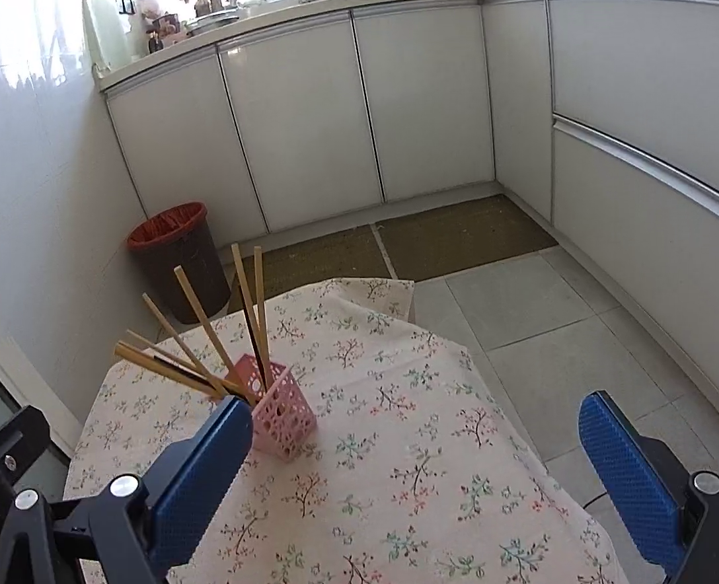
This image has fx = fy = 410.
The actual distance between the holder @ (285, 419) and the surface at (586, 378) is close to 24 inches.
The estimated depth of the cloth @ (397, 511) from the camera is 14 inches.
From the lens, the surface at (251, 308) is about 17 inches away.
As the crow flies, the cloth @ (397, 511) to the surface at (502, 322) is 25 inches.
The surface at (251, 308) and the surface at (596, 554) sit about 17 inches from each other.
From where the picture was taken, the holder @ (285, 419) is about 17 inches away.
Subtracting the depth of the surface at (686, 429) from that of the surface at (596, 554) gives -11 inches.
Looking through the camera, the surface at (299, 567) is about 13 inches away.
